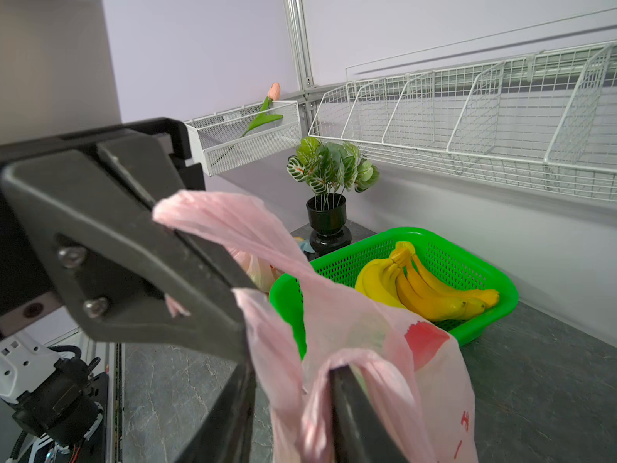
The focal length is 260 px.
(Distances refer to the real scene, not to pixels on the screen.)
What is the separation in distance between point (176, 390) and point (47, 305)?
48.6cm

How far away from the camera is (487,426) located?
0.371 metres

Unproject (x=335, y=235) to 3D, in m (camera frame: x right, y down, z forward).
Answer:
(0.061, 0.007, 0.605)

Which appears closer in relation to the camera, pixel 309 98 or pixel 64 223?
pixel 64 223

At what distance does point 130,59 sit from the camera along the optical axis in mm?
530

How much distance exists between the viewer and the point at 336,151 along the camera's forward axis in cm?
56.7

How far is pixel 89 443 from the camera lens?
40.3 cm

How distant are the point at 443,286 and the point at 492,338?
10.4 centimetres

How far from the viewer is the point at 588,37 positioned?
0.339 metres

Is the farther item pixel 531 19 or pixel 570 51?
pixel 531 19

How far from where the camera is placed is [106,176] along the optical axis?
68mm

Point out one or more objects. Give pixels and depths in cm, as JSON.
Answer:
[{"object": "green basket", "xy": [418, 234], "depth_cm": 58.3}]

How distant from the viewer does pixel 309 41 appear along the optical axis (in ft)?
2.407

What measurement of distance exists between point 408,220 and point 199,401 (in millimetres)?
595

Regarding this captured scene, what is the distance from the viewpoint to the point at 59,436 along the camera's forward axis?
0.378m

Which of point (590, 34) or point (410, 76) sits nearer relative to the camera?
point (590, 34)

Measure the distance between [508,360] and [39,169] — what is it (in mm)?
574

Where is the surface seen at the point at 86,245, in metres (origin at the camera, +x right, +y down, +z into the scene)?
(-0.060, 0.003, 0.065)
